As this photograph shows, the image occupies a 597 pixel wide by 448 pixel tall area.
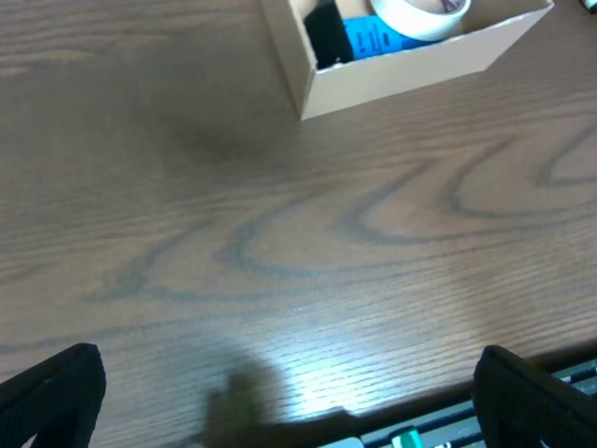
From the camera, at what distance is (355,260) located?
1.185ft

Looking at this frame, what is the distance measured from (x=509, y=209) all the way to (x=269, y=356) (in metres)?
0.256

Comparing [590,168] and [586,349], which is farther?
[590,168]

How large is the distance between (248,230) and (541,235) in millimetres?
270

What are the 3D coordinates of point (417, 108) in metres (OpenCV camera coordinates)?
(0.112, -0.109, 0.385)

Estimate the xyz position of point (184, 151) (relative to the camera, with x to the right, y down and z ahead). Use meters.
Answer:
(-0.103, -0.066, 0.362)

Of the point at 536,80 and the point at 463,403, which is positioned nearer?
the point at 463,403

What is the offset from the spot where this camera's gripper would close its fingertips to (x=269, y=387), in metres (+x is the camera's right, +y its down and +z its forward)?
(-0.021, 0.105, 0.246)

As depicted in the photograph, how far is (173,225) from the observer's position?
0.352 metres

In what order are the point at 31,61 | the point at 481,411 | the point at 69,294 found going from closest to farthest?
the point at 481,411
the point at 69,294
the point at 31,61

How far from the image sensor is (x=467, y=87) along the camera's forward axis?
1.285 feet

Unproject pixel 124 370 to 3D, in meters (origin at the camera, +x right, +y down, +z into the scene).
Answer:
(-0.146, 0.123, 0.334)

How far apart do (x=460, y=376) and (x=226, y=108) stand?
12.47 inches

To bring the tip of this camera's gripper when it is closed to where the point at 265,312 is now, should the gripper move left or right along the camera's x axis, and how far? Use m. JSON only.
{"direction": "left", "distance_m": 0.025}

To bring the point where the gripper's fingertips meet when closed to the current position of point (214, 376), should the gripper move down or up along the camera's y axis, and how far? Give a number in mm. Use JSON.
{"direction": "down", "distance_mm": 95}

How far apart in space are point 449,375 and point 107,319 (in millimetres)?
299

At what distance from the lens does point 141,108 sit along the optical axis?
1.192 feet

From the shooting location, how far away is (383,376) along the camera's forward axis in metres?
0.350

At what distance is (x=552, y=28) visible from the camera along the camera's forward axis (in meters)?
0.408

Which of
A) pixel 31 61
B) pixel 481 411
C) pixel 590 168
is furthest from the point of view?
pixel 590 168

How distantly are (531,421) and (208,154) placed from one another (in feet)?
1.078

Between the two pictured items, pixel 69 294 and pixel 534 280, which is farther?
pixel 534 280

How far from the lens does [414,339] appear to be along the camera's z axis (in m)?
0.356

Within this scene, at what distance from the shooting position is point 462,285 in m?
0.366

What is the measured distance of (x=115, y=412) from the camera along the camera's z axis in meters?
0.330

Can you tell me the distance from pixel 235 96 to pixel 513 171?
269mm

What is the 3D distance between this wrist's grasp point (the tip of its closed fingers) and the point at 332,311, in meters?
0.264
